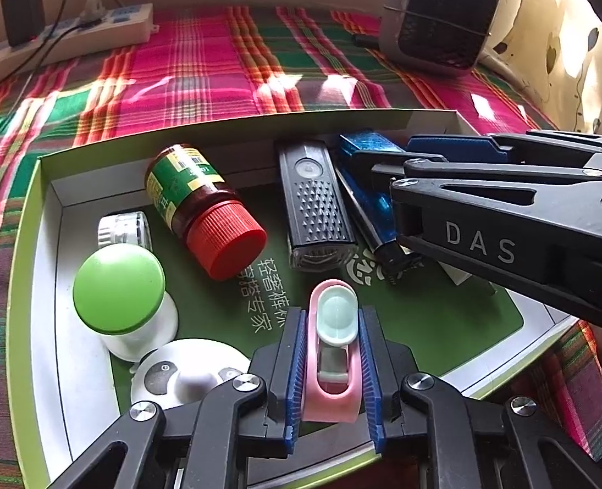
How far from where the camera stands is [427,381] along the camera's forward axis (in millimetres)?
78

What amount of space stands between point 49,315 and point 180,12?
39.2cm

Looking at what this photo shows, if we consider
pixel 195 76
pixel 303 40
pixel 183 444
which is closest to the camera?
pixel 183 444

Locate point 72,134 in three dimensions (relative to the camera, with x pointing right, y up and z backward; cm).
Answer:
(-15.4, 7.0, -17.9)

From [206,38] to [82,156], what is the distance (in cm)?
23.1

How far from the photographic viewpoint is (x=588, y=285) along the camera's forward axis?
5.0 centimetres

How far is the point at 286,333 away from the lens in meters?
0.11

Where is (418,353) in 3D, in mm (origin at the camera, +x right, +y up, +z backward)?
(49, -47, -133)

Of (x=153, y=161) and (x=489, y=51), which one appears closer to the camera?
(x=153, y=161)

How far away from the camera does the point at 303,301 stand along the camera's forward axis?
0.14m

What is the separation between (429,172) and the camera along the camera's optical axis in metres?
0.10

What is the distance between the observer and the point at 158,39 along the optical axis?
0.28 metres

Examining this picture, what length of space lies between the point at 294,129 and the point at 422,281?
0.10 m

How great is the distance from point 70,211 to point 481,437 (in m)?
0.19

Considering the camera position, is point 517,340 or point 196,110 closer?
point 517,340

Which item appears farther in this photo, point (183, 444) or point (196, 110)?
point (196, 110)

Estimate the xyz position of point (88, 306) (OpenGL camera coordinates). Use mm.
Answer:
(-68, -20, -92)

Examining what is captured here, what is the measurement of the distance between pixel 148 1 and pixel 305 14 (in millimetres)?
215

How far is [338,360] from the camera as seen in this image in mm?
106

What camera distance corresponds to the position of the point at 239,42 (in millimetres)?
289

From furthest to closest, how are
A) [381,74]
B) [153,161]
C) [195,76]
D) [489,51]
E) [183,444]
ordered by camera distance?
[489,51] → [381,74] → [195,76] → [153,161] → [183,444]

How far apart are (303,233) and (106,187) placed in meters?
0.10

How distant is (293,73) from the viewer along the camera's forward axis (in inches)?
10.21
